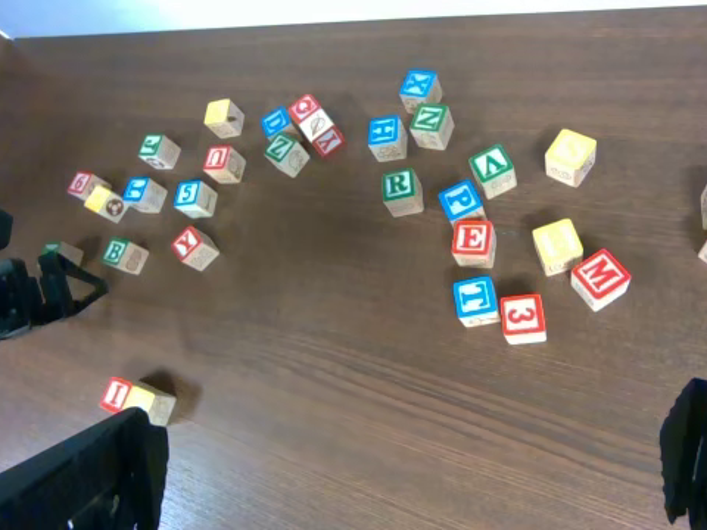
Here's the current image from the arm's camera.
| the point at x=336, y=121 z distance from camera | 53.4cm |
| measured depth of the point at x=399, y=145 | 45.8cm |
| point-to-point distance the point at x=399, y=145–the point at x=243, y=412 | 29.0cm |
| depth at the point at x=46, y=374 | 56.4cm |
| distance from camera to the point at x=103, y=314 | 56.3cm |
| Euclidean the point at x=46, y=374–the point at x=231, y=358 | 24.8cm |
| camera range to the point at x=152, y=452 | 8.8cm |
